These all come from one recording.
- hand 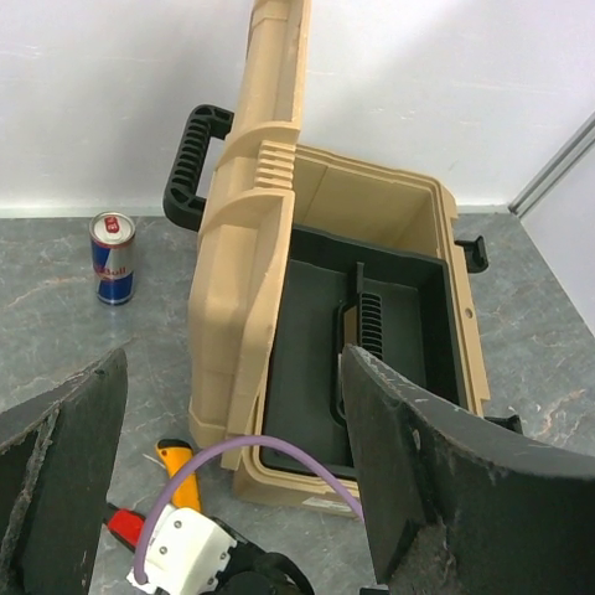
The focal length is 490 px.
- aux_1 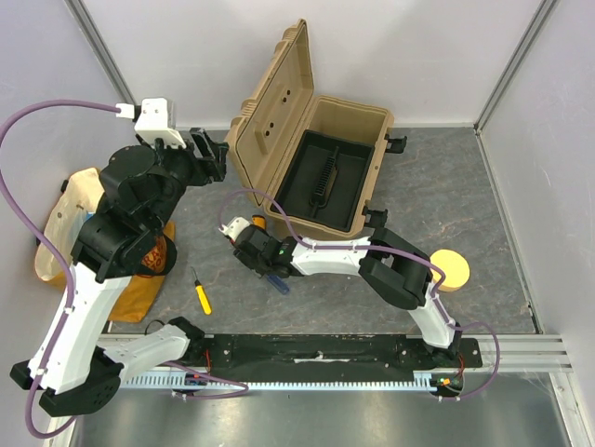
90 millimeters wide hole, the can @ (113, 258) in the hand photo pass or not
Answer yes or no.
yes

